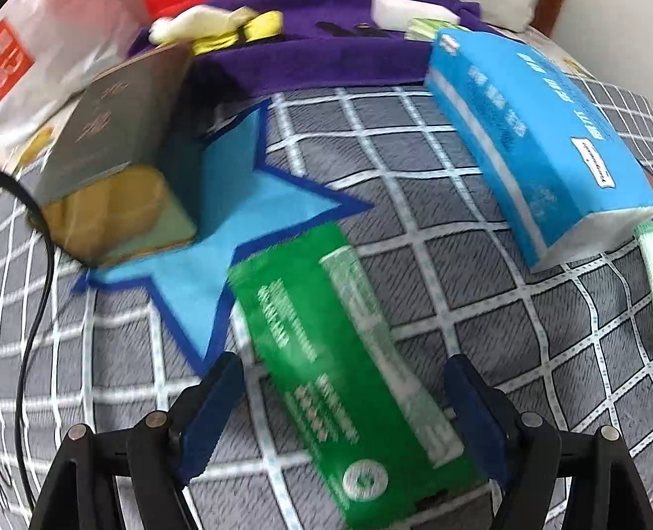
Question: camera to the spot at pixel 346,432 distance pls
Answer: ~9.8 cm

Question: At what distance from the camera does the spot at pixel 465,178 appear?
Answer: ~15.5 cm

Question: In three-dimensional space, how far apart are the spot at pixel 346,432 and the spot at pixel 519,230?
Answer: ~12.3 cm

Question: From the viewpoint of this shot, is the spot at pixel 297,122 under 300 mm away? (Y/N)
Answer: Y

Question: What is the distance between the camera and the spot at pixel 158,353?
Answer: ~11.8 cm

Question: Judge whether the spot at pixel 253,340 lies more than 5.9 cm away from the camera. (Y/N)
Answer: Y

